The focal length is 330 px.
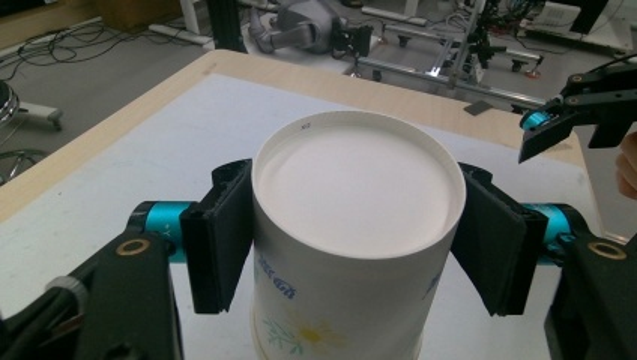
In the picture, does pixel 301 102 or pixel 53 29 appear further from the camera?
pixel 53 29

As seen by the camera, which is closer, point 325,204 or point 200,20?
point 325,204

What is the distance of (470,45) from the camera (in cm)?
155.3

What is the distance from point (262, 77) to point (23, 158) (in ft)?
4.032

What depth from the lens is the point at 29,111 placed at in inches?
53.44

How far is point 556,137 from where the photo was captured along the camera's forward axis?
216mm

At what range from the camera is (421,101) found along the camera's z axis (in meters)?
0.481

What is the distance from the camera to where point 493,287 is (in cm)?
7.9

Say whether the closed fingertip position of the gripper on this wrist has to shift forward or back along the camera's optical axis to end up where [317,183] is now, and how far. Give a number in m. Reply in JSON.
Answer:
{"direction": "back", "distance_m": 0.027}

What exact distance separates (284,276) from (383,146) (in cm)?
4.7

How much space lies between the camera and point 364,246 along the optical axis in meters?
0.074

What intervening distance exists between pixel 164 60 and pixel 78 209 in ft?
6.009

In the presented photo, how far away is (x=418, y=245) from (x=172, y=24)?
8.245 ft

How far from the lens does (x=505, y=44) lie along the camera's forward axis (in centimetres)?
220.5

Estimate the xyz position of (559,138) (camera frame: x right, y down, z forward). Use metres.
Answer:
(0.162, -0.028, 0.217)

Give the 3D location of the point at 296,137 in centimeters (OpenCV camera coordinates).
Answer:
(-0.7, -1.3, 9.8)

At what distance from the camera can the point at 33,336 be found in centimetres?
5.6

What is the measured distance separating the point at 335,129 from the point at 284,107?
1.128 feet

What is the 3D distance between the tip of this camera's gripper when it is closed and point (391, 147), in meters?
0.027

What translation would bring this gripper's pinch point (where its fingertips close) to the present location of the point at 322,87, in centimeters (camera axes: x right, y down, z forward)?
(-0.4, -14.7, 38.0)

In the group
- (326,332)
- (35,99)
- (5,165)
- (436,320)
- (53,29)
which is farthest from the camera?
(53,29)

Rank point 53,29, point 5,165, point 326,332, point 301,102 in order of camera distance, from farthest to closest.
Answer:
1. point 53,29
2. point 5,165
3. point 301,102
4. point 326,332

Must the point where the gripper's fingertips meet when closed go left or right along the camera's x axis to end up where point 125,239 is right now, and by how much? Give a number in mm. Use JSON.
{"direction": "left", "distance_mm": 51}

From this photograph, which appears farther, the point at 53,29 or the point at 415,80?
the point at 53,29

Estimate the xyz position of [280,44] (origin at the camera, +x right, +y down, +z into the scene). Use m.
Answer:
(-0.219, -0.773, 1.847)

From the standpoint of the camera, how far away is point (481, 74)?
5.498 ft

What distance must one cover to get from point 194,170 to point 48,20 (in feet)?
8.027
